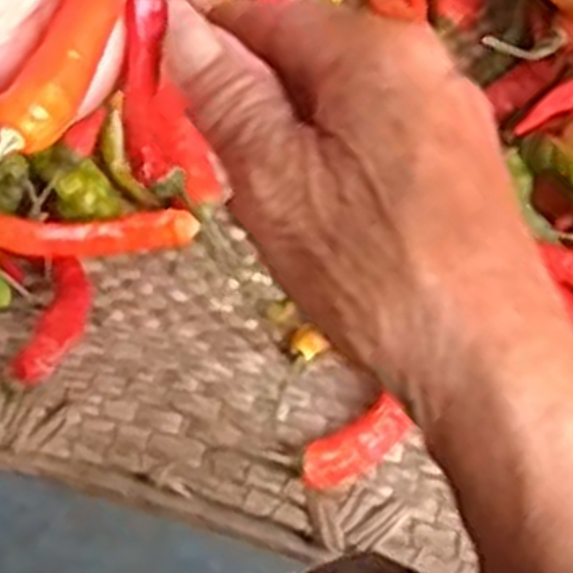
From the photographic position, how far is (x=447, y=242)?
236 mm

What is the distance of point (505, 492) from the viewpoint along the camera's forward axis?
22.7cm

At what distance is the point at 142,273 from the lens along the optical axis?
16.93 inches

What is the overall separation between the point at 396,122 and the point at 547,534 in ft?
0.29

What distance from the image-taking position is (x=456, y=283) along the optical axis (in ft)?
0.76

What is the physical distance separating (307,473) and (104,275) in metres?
0.11

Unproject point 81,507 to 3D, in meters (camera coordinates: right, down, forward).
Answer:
(-0.127, 0.136, 0.744)

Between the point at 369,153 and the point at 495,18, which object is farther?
the point at 495,18

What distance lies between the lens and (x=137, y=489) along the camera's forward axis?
1.282ft

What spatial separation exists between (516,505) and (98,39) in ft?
0.46

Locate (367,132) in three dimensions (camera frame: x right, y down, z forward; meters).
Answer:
(0.017, -0.033, 0.247)

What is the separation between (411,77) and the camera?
0.835ft

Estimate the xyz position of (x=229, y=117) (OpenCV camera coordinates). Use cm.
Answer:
(-1.3, -3.9, 26.8)

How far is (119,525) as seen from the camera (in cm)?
73.5

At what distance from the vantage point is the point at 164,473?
390 millimetres

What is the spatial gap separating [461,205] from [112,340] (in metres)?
0.20

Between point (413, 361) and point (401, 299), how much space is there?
1.2 cm

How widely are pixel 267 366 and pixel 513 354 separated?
0.19m

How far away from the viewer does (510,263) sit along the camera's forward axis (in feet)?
0.78
